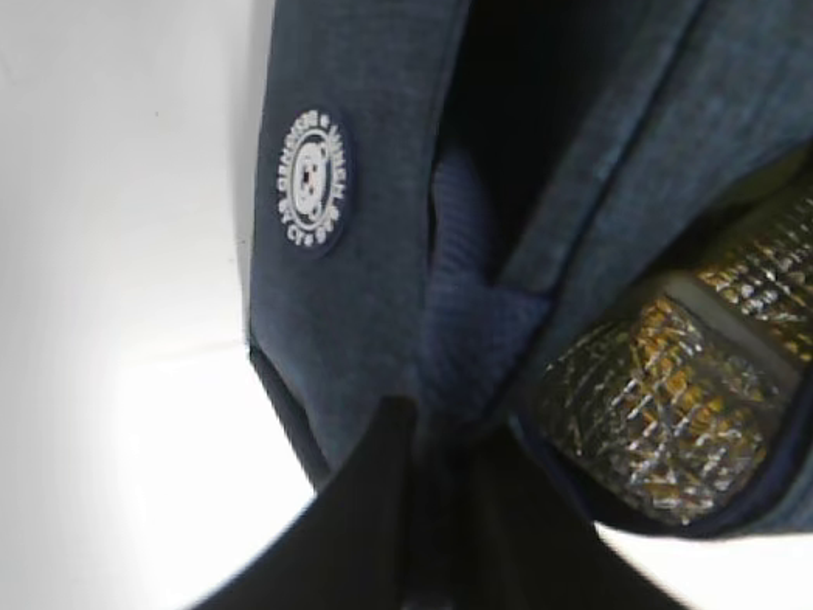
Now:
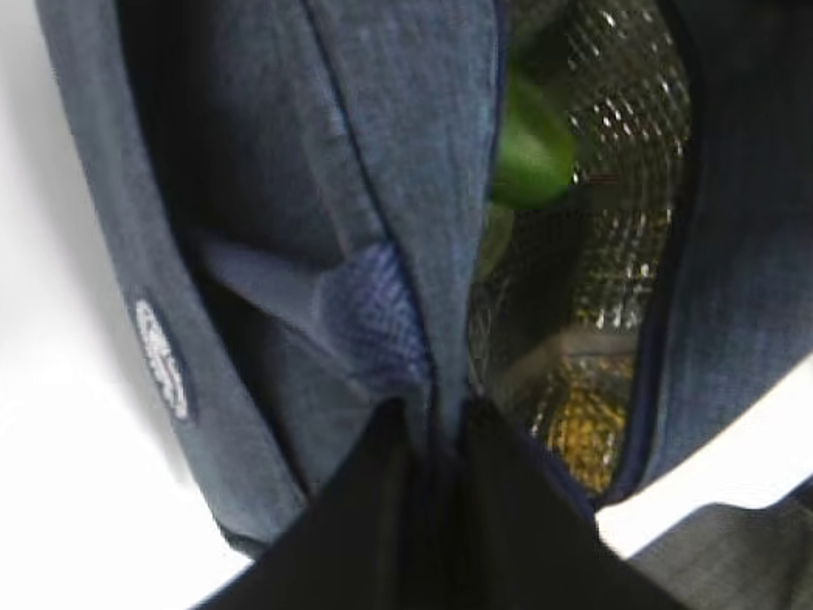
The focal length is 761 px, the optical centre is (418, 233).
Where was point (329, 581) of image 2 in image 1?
on the gripper
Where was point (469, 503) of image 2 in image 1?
on the gripper
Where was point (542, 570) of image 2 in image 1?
on the gripper
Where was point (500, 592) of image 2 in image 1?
on the gripper
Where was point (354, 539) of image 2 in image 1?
on the gripper
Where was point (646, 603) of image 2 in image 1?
on the gripper
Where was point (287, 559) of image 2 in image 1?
on the gripper
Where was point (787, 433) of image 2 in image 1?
out of view
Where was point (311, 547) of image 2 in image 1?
on the gripper
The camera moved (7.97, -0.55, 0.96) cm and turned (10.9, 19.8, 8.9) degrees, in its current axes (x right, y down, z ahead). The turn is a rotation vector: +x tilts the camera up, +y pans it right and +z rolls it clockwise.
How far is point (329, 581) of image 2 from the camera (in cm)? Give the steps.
Match in image 1: it moves with the camera, so can't triangulate
Estimated depth ≈ 6.9 cm
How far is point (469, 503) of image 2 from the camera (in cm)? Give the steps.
Match in image 1: it moves with the camera, so can't triangulate
Estimated depth ≈ 9.5 cm
